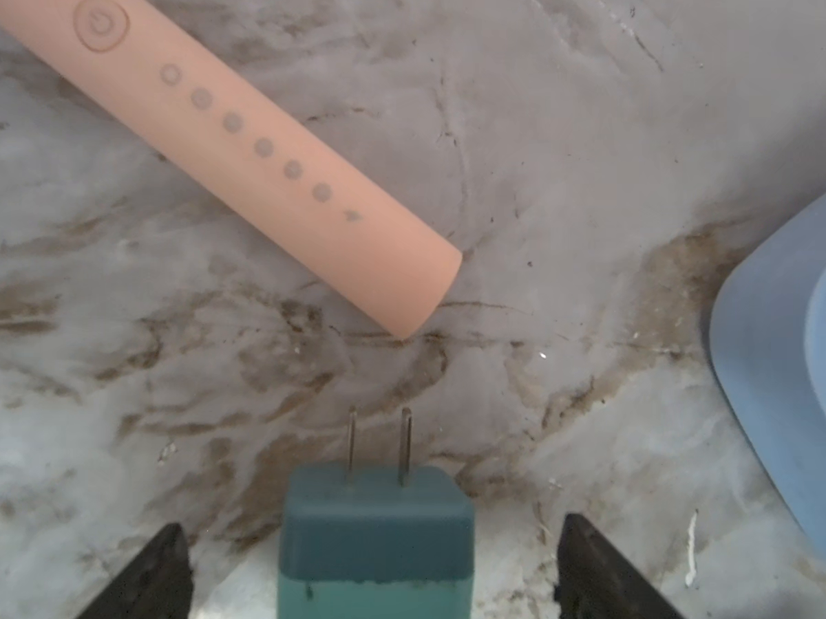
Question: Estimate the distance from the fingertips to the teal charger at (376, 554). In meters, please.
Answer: 0.003 meters

